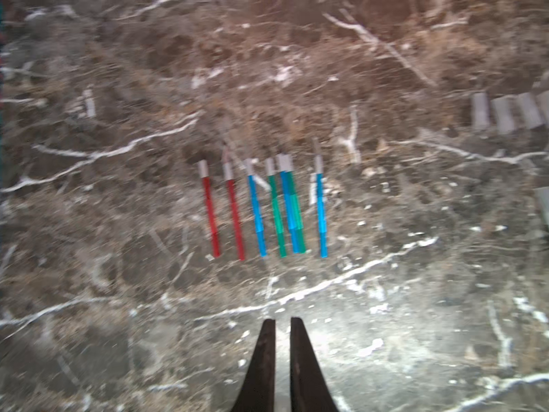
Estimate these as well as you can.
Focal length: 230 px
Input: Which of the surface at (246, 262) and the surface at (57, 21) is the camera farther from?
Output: the surface at (57, 21)
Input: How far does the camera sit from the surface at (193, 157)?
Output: 30.3 centimeters
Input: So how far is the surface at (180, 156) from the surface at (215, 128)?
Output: 5.7 centimeters
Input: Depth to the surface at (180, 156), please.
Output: 30.5 centimeters
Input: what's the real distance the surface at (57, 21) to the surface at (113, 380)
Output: 46.3 centimeters
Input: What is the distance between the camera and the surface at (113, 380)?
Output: 29.4 centimeters
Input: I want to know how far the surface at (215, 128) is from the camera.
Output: 30.3 centimeters
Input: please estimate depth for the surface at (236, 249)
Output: 29.0 centimeters
